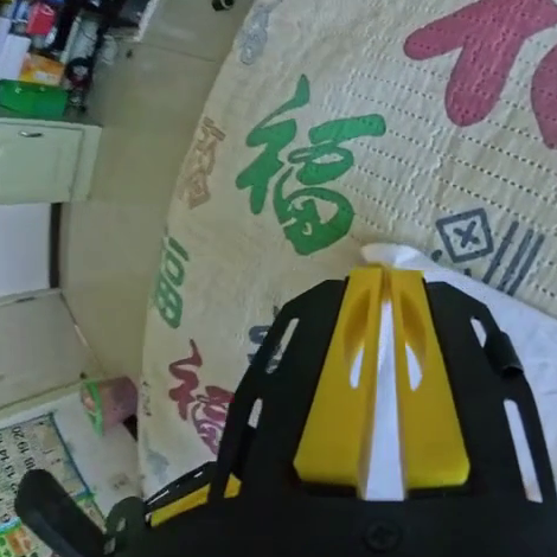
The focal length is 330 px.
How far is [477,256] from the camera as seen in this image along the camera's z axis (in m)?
0.143

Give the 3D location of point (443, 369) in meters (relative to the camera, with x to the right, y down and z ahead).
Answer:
(0.038, 0.022, 0.071)

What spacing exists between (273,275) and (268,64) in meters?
0.153

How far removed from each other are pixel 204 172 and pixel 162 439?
0.337 metres

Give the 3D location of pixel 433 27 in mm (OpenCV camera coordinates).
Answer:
(74, -141, 140)

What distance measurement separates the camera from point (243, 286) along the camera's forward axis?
0.259 metres

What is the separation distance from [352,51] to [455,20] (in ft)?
0.213

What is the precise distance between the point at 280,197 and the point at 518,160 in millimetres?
149

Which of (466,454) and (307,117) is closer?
(466,454)

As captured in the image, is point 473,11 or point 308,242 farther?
point 308,242

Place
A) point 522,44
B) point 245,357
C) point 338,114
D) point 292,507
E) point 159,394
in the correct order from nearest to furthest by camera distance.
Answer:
point 292,507, point 522,44, point 338,114, point 245,357, point 159,394

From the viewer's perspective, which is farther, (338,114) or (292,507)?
(338,114)

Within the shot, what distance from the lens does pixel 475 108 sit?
5.21 inches

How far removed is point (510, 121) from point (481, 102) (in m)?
0.018

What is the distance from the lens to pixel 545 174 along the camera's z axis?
114mm

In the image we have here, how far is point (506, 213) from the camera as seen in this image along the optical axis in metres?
0.130

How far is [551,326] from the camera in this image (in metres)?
0.121

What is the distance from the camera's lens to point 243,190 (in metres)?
0.245

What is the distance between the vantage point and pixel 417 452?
57 mm

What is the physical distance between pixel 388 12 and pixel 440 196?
121 mm

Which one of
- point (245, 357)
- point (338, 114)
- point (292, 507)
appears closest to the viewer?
point (292, 507)

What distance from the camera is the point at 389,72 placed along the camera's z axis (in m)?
0.161

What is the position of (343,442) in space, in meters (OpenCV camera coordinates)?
(0.012, 0.034, 0.063)
